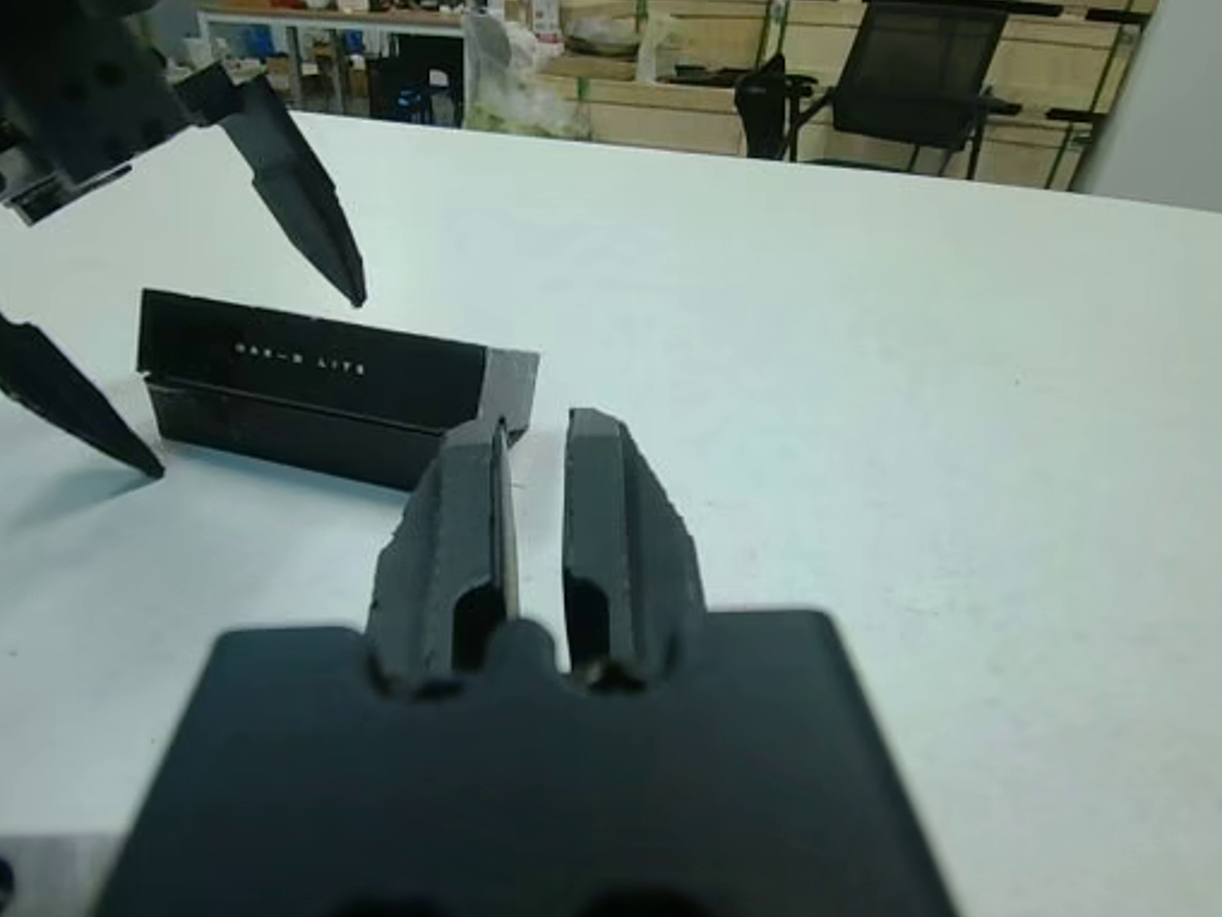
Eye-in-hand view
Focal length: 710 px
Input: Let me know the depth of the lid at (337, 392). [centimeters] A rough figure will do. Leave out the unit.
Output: 21
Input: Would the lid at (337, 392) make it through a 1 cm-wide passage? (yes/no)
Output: No
